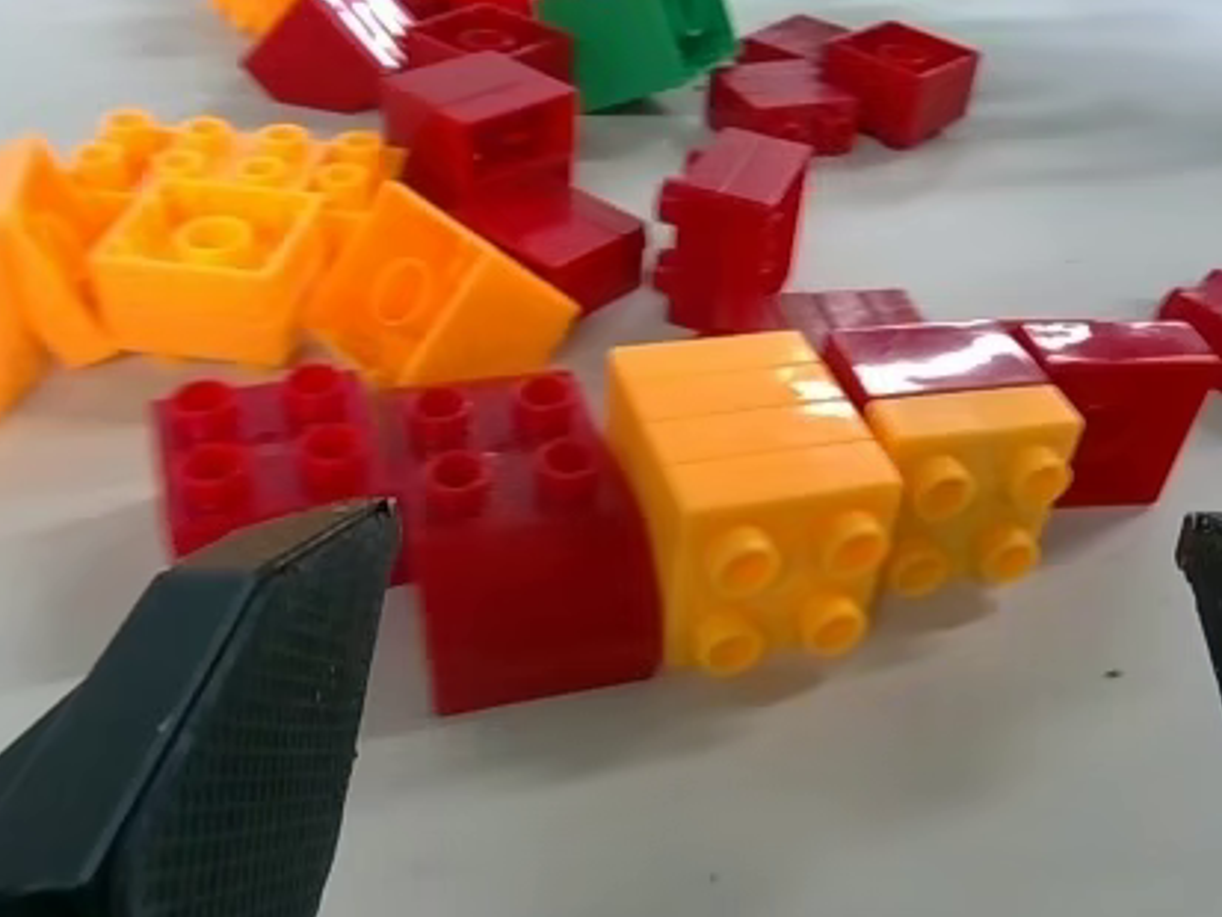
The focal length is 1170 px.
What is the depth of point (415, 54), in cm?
27.5
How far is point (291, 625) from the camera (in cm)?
7.8
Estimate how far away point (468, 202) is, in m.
0.23
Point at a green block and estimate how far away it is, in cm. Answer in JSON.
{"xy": [646, 25], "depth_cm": 28.4}
